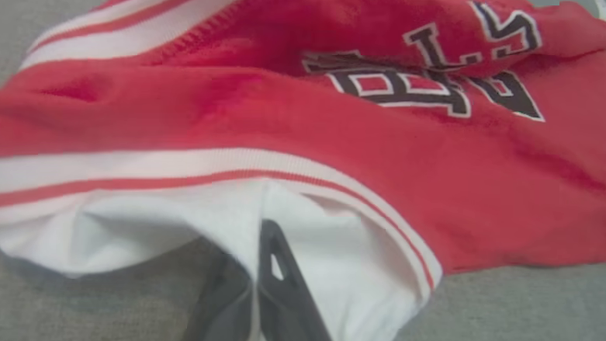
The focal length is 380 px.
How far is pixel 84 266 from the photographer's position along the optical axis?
0.099 meters

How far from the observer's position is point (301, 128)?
0.136 metres

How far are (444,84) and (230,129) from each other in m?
0.111

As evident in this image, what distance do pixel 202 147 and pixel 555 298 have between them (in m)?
0.162

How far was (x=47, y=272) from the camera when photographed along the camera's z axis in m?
0.105

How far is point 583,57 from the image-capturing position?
30.4 centimetres

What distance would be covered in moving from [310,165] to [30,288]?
93 mm

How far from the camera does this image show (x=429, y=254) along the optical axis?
136mm

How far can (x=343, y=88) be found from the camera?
0.165 meters

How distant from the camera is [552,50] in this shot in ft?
0.834

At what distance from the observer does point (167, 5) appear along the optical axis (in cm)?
12.3

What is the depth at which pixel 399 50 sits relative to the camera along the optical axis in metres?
0.169

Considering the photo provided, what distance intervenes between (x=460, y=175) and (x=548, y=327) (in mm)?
70

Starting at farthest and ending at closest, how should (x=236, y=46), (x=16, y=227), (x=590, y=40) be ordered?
(x=590, y=40)
(x=236, y=46)
(x=16, y=227)

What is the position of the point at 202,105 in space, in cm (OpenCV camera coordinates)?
(-3.2, -2.1, 12.3)

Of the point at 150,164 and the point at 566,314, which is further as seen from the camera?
the point at 566,314

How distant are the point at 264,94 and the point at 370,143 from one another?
0.045 m

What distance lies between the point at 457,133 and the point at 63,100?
0.531ft

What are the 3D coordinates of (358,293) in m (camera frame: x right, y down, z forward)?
(0.017, 0.039, 0.124)

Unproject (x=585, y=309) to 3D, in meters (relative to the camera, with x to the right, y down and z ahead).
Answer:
(0.123, 0.061, 0.178)

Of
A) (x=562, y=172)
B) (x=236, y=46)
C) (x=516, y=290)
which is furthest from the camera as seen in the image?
(x=562, y=172)

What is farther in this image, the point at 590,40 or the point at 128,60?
the point at 590,40
